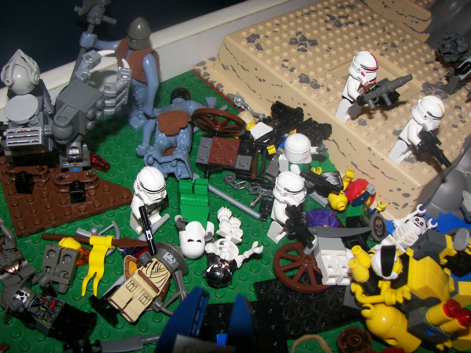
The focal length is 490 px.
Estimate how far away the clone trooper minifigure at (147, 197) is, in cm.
24.6
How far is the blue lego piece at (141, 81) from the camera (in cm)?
28.3
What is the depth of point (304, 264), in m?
0.241
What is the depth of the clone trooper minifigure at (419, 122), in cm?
26.2
